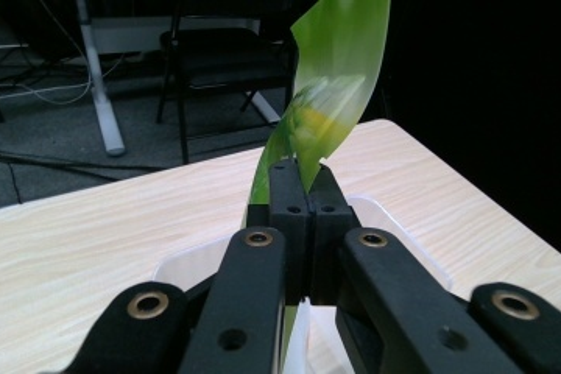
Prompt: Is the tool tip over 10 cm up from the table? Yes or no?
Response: Yes

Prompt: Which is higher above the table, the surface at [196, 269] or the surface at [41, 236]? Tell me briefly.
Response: The one that's higher is the surface at [196, 269].

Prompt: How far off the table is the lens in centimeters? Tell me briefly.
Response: The camera is 33.7 cm above the table.

